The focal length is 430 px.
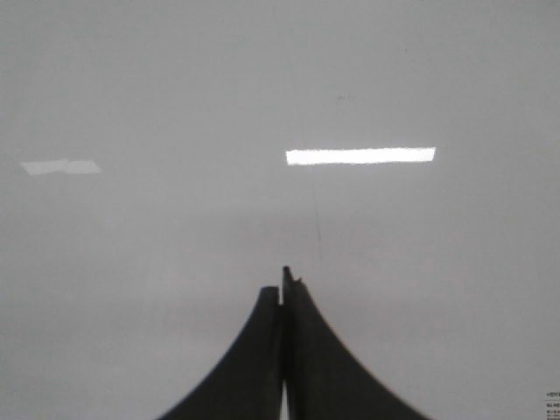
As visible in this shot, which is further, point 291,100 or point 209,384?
point 291,100

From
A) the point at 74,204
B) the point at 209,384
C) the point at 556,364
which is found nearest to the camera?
the point at 209,384

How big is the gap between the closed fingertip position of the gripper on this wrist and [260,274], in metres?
0.169

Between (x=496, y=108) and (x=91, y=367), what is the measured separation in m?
0.324

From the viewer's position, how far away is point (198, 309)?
283 mm

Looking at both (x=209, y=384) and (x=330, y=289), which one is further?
(x=330, y=289)

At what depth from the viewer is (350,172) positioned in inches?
11.67

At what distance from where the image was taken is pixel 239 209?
11.59 inches

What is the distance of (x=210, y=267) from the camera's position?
28.7 cm

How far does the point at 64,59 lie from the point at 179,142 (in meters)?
0.113

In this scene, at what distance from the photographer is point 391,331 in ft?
0.897

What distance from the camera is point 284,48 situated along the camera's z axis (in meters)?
0.318

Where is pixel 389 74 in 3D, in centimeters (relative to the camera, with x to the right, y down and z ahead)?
(8.1, -9.0, 31.1)

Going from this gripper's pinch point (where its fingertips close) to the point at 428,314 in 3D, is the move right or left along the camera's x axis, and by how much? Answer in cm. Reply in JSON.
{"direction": "right", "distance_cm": 9.3}

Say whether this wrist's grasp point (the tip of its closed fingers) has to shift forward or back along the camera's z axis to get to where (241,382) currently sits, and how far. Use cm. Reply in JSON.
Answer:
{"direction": "back", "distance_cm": 4.5}

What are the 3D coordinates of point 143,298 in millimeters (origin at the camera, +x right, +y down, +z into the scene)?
(-89, 65, 286)

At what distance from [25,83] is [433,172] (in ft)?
1.000

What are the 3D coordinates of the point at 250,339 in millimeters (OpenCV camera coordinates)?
(-5, 28, 85)

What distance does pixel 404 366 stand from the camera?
0.883ft

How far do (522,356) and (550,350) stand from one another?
0.018 meters

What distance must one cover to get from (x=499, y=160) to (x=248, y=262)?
18.3cm

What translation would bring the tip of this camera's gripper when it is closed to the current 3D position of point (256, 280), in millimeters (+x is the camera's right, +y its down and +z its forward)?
(-16, 21, 167)

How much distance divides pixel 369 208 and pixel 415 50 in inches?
4.82

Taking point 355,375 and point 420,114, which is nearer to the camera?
point 355,375

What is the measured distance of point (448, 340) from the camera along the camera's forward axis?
10.67 inches

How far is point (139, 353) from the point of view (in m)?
0.281

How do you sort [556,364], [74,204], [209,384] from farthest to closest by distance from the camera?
[74,204] > [556,364] > [209,384]
